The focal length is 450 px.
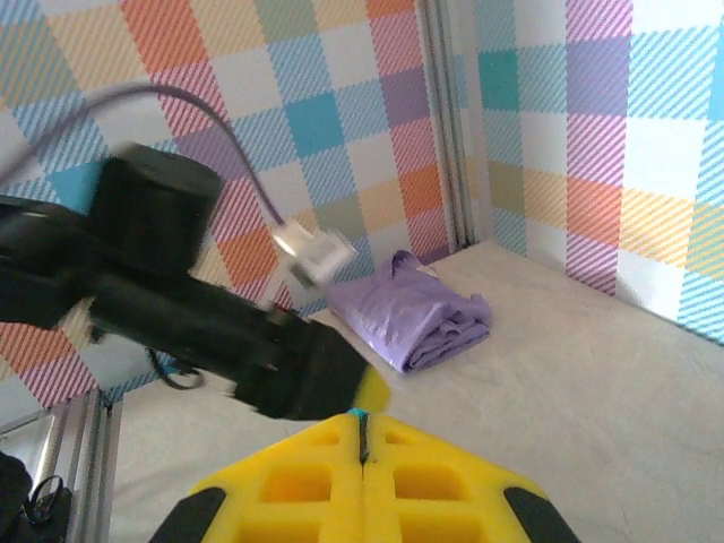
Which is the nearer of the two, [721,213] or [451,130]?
[721,213]

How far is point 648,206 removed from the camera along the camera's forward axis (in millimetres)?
538

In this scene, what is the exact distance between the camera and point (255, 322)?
27.6 cm

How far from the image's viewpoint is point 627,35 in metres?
0.485

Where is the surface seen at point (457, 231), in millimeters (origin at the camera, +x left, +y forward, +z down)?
(-208, 915, -86)

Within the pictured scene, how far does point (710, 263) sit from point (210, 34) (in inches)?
27.46

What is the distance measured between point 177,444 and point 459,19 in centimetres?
75.6

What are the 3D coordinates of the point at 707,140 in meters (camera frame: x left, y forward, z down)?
(-0.361, 0.453, -0.136)

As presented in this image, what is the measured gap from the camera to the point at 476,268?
30.98 inches

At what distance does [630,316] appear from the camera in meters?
0.590

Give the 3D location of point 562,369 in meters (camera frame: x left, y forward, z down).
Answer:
(-0.249, 0.535, 0.117)

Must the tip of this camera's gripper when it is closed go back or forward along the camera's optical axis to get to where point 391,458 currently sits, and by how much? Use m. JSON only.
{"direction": "back", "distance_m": 0.021}

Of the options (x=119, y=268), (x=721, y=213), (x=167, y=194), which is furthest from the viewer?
(x=721, y=213)

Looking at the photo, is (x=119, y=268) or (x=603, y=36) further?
(x=603, y=36)

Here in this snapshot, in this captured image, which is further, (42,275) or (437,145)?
(437,145)

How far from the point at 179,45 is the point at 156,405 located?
1.688 ft

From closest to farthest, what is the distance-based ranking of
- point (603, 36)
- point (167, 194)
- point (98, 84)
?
point (167, 194), point (603, 36), point (98, 84)

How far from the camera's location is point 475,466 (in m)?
0.068

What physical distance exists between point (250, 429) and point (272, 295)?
0.936 ft

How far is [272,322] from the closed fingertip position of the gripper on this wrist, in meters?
0.187

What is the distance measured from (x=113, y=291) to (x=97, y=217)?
42mm

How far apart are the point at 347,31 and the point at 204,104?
0.835ft

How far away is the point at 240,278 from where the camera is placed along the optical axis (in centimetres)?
76.4

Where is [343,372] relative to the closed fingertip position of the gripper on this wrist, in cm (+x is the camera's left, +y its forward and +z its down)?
(0.9, 17.0, 2.4)

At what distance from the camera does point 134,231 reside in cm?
24.0

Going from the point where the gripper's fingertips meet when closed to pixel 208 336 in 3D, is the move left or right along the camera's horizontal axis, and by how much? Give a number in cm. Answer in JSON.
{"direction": "left", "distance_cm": 8.9}

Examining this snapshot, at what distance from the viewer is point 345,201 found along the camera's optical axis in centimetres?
79.9
